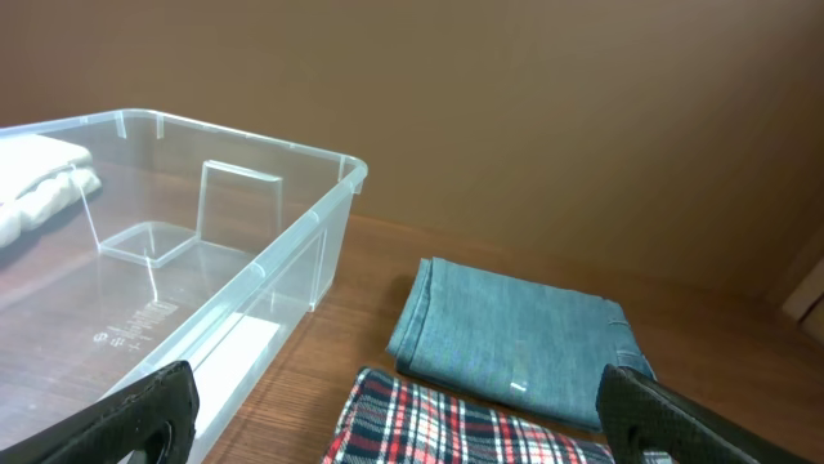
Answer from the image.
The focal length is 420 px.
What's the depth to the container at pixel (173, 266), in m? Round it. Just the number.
0.43
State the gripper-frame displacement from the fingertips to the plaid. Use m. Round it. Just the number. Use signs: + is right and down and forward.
+0.00, +0.15, +0.12
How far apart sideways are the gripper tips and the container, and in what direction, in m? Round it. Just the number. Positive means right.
-0.25
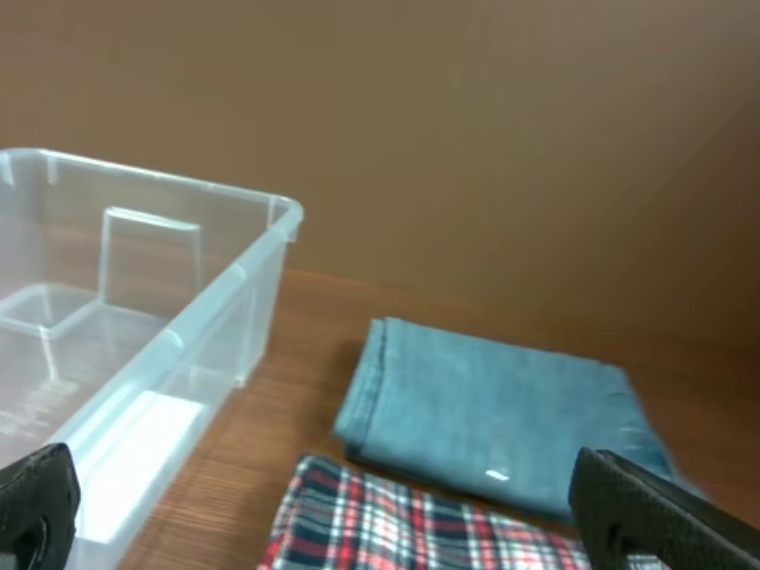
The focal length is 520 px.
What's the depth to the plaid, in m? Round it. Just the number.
0.27
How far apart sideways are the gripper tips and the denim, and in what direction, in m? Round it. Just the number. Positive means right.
+0.10
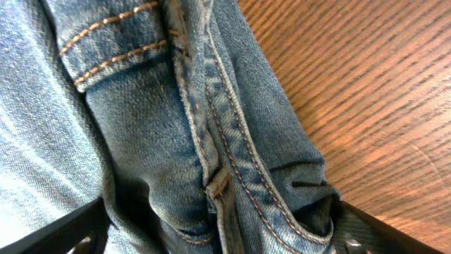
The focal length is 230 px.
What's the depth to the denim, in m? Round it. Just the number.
0.07
